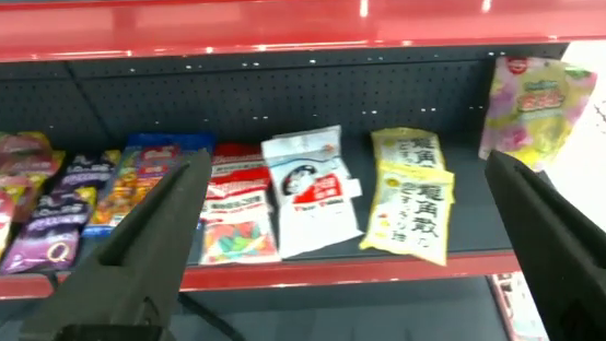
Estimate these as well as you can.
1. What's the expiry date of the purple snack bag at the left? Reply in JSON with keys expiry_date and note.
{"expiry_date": null, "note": "can't tell from the photo, no readable date on the bag"}
2. Which is farther from the spot the photo was taken from, the surface at (416, 303) or the pale yellow-pink bag seen at (537, 107)?
The surface at (416, 303)
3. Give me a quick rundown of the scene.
A dark store-style shelf with red edges and a perforated back panel holds a row of colorful snack or candy bags. Two dark gripper fingers reach in from the bottom left and right. A pink and yellow bag is up at the right, near the tip of the right finger.
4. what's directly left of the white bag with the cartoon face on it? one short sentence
A red and white bag with colorful candy showing at the bottom is directly left of it.
